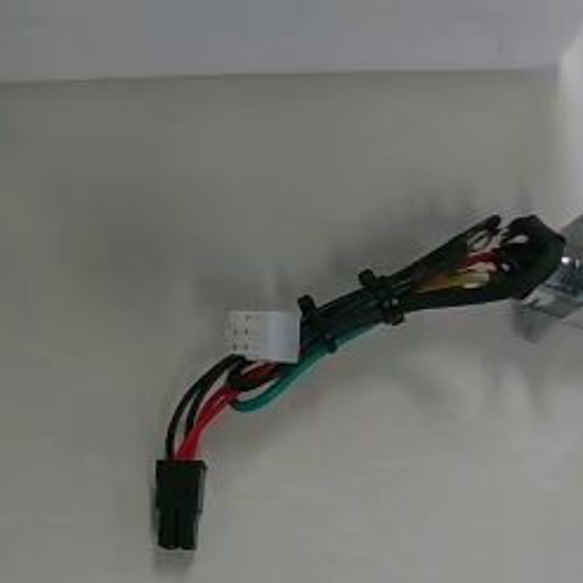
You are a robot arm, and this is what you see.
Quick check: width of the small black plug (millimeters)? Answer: 13 millimetres, roughly.
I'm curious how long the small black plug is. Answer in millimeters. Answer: Around 25 millimetres, longest side.
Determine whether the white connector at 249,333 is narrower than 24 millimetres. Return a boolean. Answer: true
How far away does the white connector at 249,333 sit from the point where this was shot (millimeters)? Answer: Depth: 260 millimetres.
